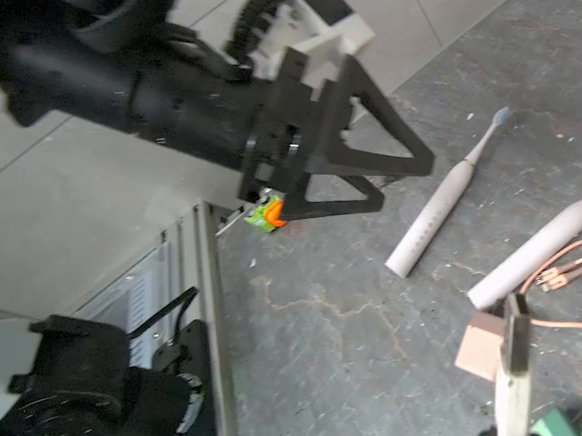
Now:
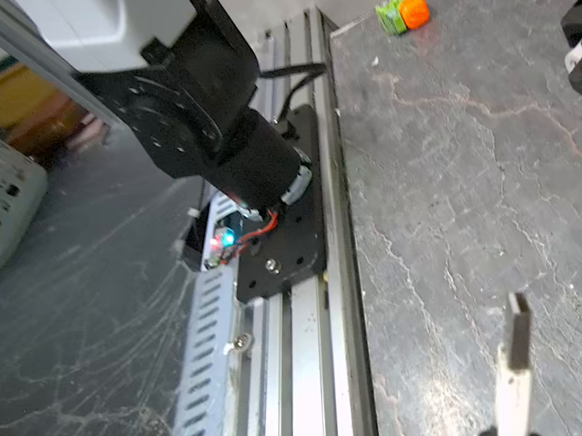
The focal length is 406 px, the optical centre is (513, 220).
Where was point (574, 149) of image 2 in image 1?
[396, 346]
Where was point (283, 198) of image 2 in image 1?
[179, 430]
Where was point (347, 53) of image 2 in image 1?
[230, 254]
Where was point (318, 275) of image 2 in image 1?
out of view
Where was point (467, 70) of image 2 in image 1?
[322, 269]
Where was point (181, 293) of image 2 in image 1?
out of view
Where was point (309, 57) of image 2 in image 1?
[198, 260]
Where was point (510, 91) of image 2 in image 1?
[354, 290]
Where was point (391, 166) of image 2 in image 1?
[266, 377]
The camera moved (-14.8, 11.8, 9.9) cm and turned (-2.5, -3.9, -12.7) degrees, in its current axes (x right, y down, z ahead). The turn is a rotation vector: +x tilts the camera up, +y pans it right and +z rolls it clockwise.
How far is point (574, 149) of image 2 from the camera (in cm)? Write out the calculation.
Match in image 1: (396, 346)
Lens distortion: small, but non-square pixels can throw off triangulation
Depth by eye ≈ 29.6 cm
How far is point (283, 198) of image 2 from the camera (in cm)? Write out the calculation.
Match in image 1: (179, 430)
Lens distortion: small, but non-square pixels can throw off triangulation
Depth by eye ≈ 33.4 cm
